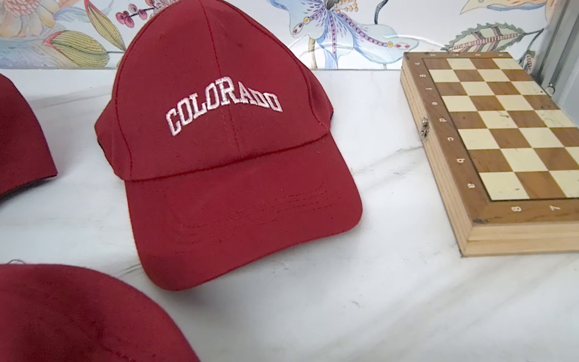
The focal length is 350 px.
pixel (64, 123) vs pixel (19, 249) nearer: pixel (19, 249)
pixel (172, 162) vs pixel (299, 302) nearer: pixel (299, 302)
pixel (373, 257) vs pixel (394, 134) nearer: pixel (373, 257)
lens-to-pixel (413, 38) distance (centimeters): 43.6
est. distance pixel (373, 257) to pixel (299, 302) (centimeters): 5.6
